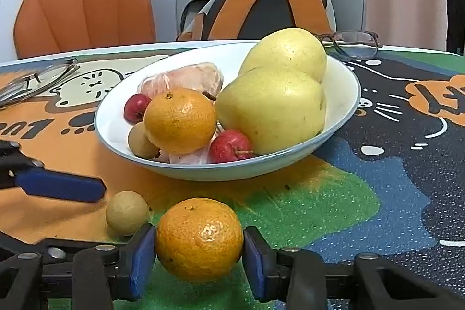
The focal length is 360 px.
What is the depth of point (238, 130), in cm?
22.3
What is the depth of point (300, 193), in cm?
21.8
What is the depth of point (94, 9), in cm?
106.9
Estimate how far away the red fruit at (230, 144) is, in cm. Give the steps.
Real size: about 2.5 cm
Edges: (209, 148), (250, 142)
Apparent size = sqrt((250 - 209)^2 + (148 - 142)^2) = 41 px
Depth = focal length * real size / apparent size = 360 * 2.5 / 41 = 22.0 cm
